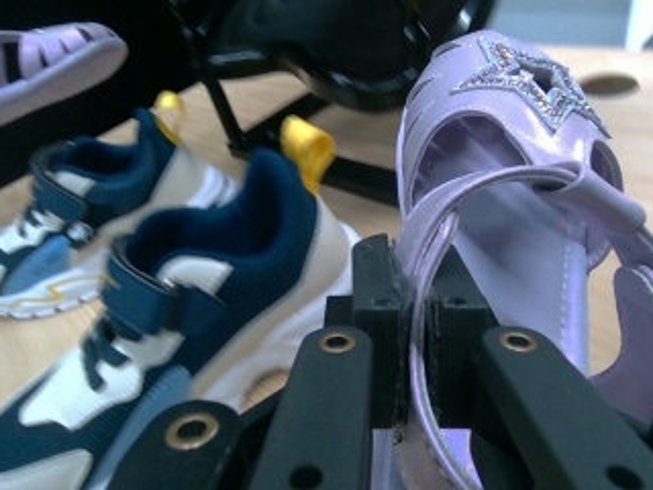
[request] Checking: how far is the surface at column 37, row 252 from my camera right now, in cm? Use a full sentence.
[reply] The distance from the camera to the surface at column 37, row 252 is 33.5 cm.
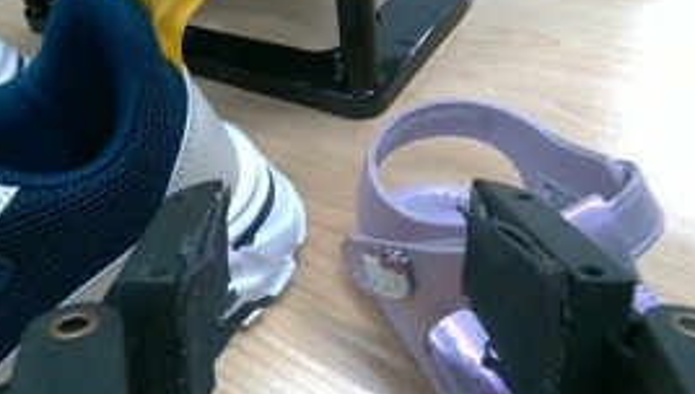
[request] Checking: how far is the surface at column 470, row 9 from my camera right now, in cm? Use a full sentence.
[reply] The distance from the camera to the surface at column 470, row 9 is 32.8 cm.
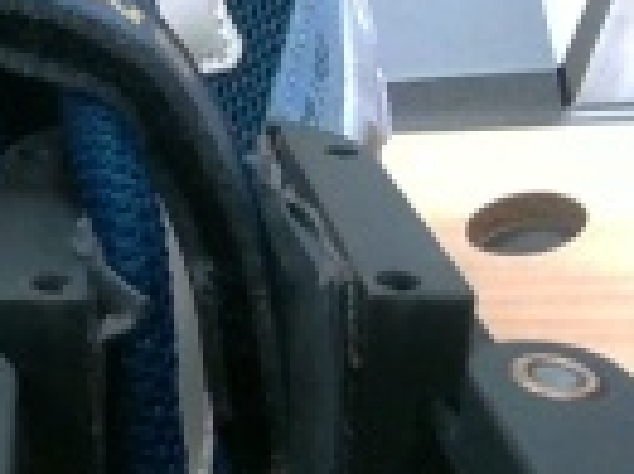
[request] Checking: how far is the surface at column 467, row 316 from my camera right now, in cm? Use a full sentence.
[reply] The distance from the camera to the surface at column 467, row 316 is 8.1 cm.
